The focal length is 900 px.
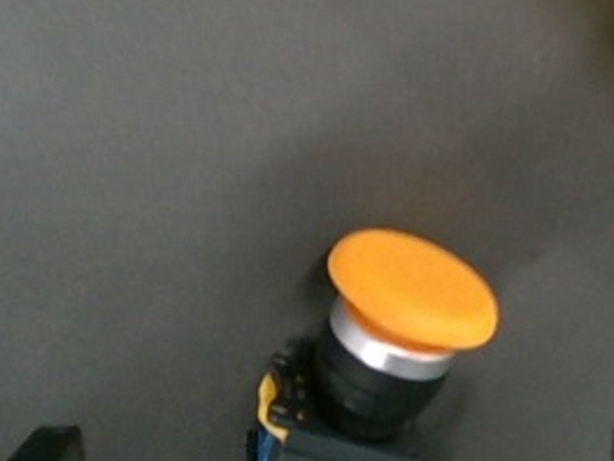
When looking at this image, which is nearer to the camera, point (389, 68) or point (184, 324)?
point (389, 68)

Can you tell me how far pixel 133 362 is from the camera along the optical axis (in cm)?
22.1

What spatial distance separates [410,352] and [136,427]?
0.240 ft

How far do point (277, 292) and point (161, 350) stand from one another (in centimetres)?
3.1

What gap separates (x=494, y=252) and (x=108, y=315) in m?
0.092

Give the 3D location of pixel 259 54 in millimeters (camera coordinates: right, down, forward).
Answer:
(-10, -38, 195)

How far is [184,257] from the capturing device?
212 millimetres

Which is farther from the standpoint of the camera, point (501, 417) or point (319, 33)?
point (501, 417)

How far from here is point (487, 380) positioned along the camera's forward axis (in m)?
0.231

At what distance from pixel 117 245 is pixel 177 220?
0.048 feet

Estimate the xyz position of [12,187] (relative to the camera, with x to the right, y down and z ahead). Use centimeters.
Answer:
(-6.4, -1.0, 20.2)

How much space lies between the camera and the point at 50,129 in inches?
7.79

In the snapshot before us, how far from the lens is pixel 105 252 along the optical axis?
21.0 centimetres

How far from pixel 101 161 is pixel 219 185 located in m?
0.026

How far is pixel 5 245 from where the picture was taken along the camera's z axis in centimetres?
20.7

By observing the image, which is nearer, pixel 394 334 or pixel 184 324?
pixel 394 334

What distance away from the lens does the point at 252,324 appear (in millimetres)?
220

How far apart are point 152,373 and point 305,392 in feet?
0.125

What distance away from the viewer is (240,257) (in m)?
0.213

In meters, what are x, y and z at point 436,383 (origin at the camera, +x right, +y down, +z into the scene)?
(0.029, 0.034, 0.206)

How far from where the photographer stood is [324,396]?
0.209 meters
